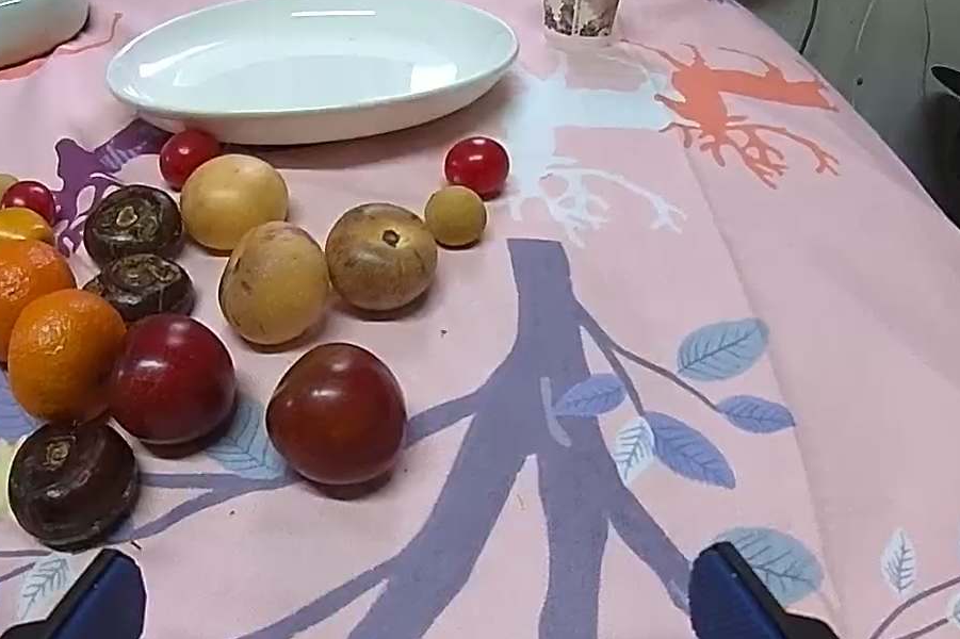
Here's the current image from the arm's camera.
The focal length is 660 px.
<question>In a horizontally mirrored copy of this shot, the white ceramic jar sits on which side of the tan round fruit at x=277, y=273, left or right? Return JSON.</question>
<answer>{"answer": "right"}</answer>
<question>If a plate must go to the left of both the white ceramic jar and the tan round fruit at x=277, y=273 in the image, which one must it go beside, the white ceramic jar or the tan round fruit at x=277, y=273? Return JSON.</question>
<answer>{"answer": "the white ceramic jar"}</answer>
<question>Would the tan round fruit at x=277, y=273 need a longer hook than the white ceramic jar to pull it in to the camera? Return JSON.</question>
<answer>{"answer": "no"}</answer>
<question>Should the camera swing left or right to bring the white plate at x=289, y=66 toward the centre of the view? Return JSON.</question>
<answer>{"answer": "left"}</answer>
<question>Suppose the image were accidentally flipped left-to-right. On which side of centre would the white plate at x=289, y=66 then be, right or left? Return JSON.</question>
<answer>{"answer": "right"}</answer>
